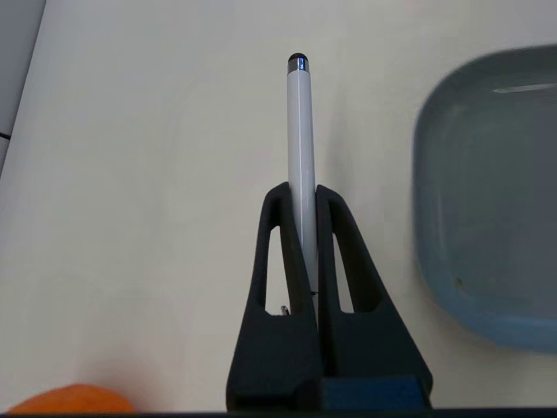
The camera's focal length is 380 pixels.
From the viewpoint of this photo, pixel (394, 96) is 20.4 centimeters away.
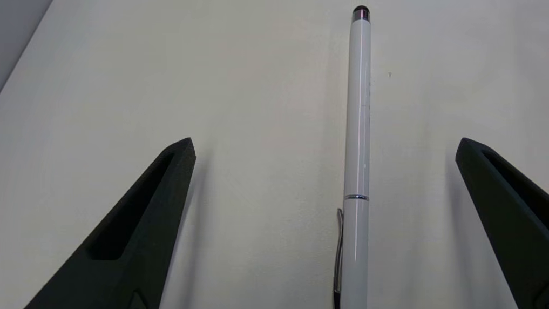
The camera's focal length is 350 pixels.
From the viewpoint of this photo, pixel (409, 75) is 15.2 centimeters away.
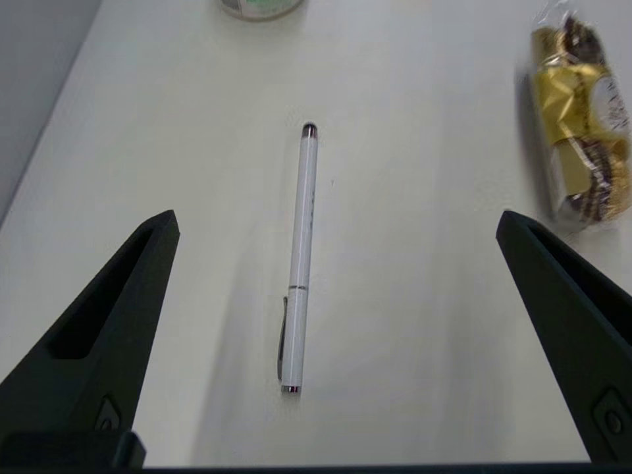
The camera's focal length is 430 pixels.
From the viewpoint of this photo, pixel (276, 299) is 20.8 centimeters away.
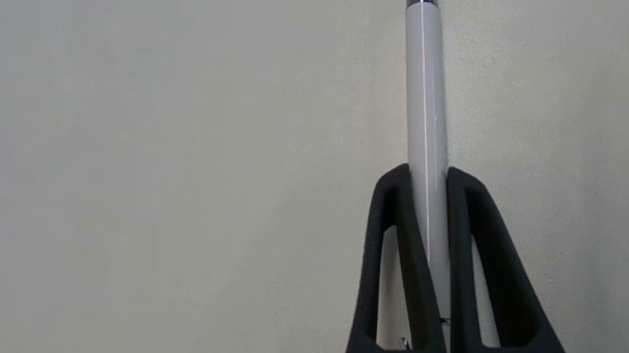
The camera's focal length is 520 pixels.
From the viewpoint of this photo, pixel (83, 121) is 16.1 centimeters away.
